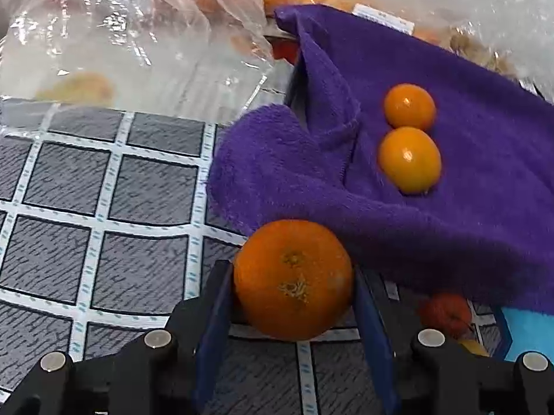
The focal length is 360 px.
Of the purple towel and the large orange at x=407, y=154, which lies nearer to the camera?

the purple towel

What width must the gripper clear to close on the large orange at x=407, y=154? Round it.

4 centimetres

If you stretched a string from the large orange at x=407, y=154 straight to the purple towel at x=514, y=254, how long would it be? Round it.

7 centimetres

